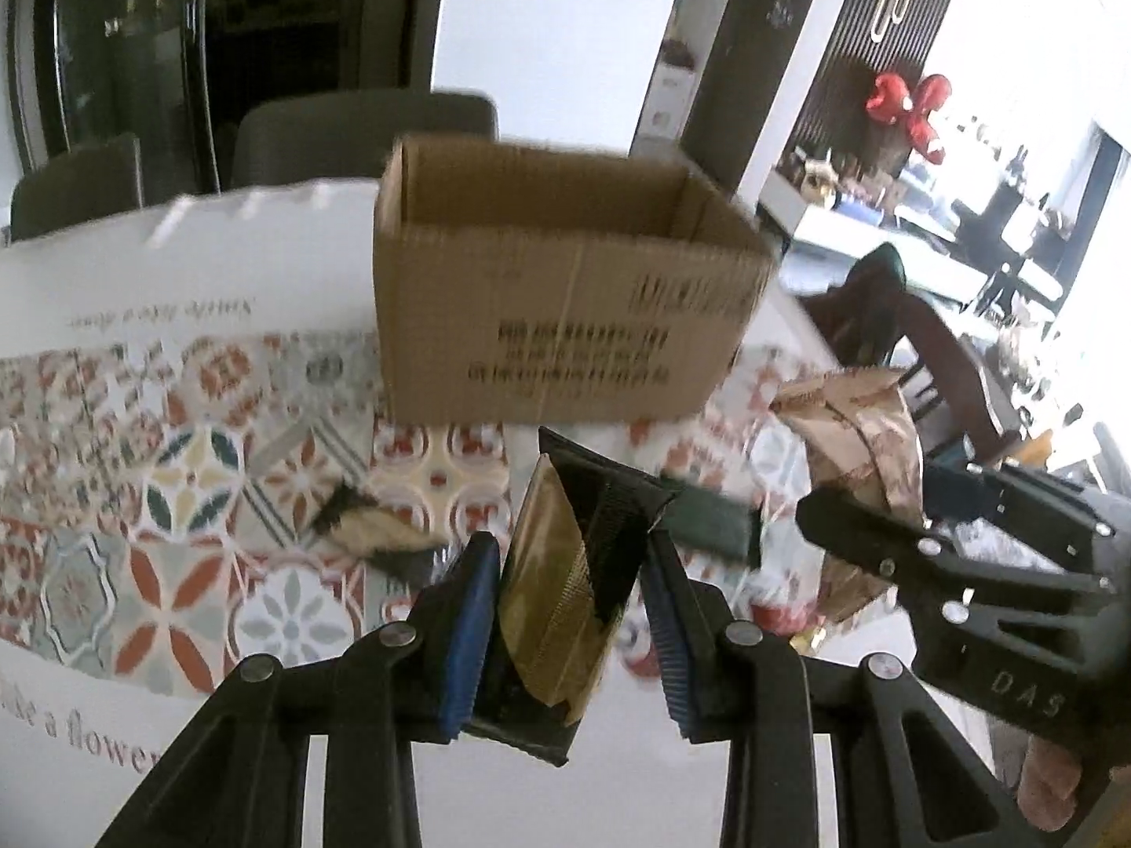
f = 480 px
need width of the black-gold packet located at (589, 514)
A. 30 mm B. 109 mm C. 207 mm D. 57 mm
A. 30 mm

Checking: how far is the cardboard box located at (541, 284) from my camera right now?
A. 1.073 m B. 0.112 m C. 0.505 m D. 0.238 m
D. 0.238 m

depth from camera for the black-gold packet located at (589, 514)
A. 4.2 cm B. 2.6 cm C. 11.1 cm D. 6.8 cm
C. 11.1 cm

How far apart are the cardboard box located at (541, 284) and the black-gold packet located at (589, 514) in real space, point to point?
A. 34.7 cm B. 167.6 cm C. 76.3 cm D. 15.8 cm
D. 15.8 cm

